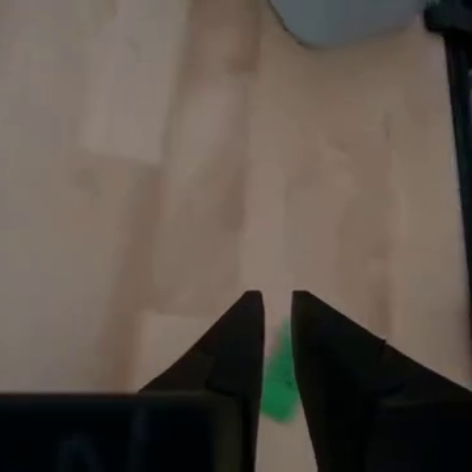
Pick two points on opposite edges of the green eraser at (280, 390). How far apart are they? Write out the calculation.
Actual span ≈ 4.2 cm
Edge pixels: (280, 336), (280, 421)
Span in the image = 421 - 336 = 85 px
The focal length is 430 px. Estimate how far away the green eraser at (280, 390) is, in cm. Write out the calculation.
Depth = focal length × actual span / span in the image = 430 × 4.2 / 85 = 21.2 cm
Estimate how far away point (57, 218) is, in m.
0.211
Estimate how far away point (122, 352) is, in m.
0.202
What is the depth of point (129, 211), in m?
0.223
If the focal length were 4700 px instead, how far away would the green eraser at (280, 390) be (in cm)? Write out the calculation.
Depth = focal length × actual span / span in the image = 4700 × 4.2 / 85 = 232.2 cm
